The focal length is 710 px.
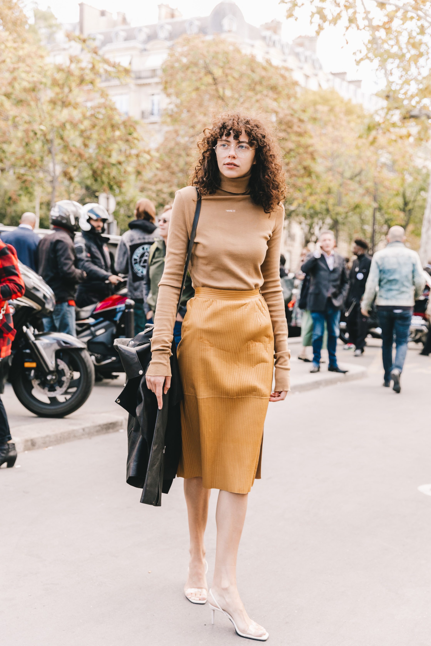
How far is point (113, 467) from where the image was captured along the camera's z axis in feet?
17.2

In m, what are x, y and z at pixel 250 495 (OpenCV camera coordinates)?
(0.23, 1.14, 4.70)

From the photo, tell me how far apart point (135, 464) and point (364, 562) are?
151 centimetres

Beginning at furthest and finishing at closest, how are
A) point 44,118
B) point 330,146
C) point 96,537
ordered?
point 330,146, point 44,118, point 96,537

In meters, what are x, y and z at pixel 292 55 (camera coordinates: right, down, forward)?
(7.83, -27.27, 72.31)

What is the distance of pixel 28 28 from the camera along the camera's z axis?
35.7 m

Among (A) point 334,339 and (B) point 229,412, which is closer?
(B) point 229,412

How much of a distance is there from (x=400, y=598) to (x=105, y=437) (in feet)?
11.3

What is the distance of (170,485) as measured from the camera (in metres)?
3.02

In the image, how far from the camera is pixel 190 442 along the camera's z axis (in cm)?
297

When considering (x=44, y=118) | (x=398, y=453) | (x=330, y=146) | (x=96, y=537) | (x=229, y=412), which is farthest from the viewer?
(x=330, y=146)

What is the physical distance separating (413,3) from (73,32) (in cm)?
850

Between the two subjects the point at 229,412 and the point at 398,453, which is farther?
the point at 398,453

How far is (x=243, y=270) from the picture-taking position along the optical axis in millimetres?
2916

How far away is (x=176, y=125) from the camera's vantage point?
28.6m

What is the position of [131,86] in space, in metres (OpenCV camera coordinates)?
(-7.17, -20.23, 60.72)

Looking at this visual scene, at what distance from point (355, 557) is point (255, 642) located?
1.11 metres

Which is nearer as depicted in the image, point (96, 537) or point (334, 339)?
point (96, 537)

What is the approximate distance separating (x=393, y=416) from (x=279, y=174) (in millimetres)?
5160

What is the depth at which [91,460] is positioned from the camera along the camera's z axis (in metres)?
5.39

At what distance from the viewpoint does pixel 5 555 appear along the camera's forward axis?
3566 mm

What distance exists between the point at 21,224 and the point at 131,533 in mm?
5692

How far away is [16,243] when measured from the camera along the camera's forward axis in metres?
8.43
